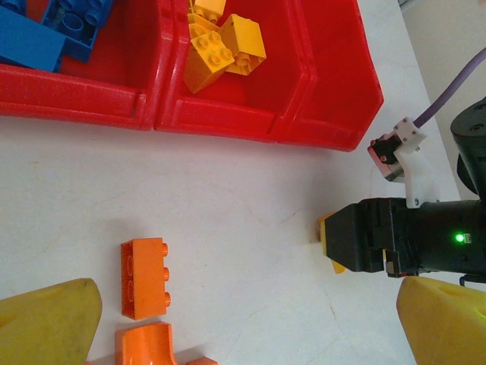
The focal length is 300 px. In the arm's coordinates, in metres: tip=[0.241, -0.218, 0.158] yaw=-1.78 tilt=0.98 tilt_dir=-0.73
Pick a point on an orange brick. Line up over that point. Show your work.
Orange brick: at (144, 277)
Spot straight below the gripper: (138, 293)
Offset right in the picture ≈ 0.002 m
Offset up in the picture ≈ 0.009 m
Picture right, in the arm's axes = (cos(yaw), sin(yaw)) = (cos(-1.78), sin(-1.78)) = (-0.208, -0.978)
Picture up, in the arm's axes = (-sin(yaw), cos(yaw)) = (0.978, -0.208)
Move = offset right × picture right + offset up × picture up = 0.002 × (-0.208, -0.978) + 0.009 × (0.978, -0.208) = (0.008, -0.004) m
New position = tip + move = (0.241, -0.218) + (0.008, -0.004) = (0.249, -0.222) m
Length of the move = √(0.008² + (-0.004)²) = 0.009 m
Lined up before the move (within 0.02 m)? 0.009 < 0.02, so yes
